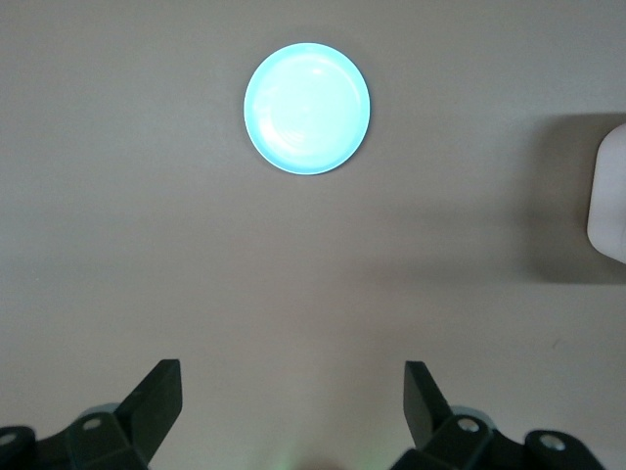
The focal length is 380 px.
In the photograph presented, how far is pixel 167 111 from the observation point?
1.915ft

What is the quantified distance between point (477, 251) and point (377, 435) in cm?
36.7

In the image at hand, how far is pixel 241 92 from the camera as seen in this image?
1.878 ft

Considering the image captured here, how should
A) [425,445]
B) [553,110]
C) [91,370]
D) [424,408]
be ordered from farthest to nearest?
[91,370] → [553,110] → [424,408] → [425,445]

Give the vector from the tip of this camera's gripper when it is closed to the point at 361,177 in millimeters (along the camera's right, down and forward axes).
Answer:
(80, -157, 422)

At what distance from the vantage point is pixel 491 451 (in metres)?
0.098

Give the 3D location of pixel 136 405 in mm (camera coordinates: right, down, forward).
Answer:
(-55, 51, 116)

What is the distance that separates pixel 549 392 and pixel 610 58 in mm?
526

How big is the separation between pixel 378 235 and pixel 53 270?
0.554 metres

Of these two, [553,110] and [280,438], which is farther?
[280,438]

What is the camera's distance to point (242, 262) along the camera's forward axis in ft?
2.043

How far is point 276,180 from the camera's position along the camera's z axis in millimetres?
594

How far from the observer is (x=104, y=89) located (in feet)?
1.913

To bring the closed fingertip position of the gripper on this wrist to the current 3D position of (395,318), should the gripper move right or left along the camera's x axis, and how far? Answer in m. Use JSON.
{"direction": "right", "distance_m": 0.142}

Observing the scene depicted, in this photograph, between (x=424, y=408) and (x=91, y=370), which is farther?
(x=91, y=370)

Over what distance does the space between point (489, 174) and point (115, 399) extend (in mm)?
749

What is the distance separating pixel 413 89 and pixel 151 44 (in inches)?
15.71

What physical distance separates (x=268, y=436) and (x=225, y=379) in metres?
0.133

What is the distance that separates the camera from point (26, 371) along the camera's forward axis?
68.4 cm

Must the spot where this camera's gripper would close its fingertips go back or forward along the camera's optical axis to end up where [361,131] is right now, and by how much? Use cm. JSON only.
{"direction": "forward", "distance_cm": 39.6}

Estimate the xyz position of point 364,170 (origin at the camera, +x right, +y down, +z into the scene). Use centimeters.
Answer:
(7.4, -10.5, 58.4)

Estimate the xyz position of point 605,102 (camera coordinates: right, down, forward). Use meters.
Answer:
(0.421, -0.199, 0.546)

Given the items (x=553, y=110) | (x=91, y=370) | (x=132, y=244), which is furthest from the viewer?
(x=91, y=370)

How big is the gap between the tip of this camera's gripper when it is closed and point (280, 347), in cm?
50.1

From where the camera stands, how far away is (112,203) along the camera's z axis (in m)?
0.616

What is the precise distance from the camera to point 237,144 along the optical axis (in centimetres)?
58.7

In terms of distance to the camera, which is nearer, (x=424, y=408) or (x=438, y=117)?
(x=424, y=408)
